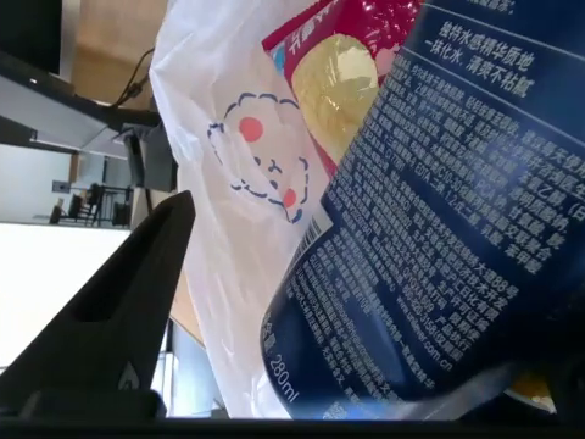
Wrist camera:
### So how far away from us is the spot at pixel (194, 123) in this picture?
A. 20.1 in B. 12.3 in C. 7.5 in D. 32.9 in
C.

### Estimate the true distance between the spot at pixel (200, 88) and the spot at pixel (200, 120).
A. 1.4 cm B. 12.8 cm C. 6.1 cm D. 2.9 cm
A.

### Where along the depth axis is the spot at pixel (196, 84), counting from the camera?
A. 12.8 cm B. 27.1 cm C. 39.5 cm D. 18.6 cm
D.

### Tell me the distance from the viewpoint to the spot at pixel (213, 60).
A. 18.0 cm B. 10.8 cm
A.

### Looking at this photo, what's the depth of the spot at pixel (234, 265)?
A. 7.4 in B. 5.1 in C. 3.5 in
A.

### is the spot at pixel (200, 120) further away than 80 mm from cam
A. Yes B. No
A.

